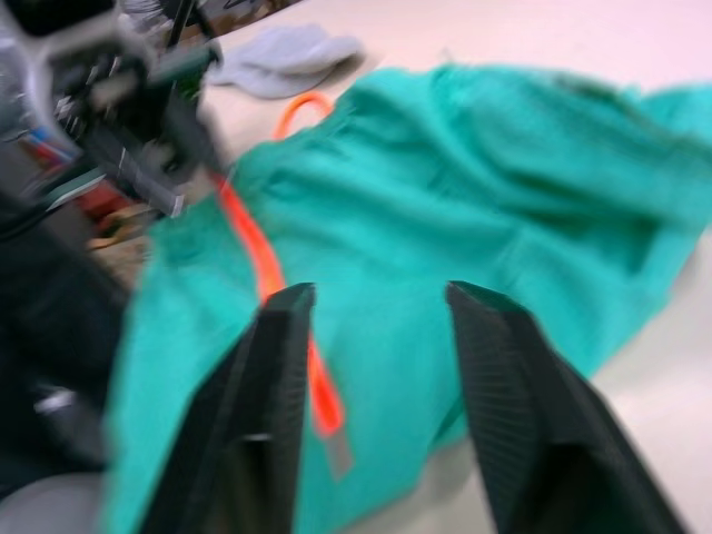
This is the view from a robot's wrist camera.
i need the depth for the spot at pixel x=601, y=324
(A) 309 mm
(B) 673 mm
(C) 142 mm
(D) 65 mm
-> (C) 142 mm
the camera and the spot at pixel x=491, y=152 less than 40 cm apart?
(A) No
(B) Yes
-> (B) Yes
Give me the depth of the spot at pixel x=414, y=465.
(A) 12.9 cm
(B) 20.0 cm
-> (A) 12.9 cm
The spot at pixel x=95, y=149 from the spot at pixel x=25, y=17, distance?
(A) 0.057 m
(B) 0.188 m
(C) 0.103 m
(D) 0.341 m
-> (A) 0.057 m
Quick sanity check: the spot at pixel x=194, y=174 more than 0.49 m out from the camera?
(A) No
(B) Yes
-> (A) No
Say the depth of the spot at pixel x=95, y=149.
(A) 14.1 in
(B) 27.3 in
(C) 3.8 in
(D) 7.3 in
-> (D) 7.3 in
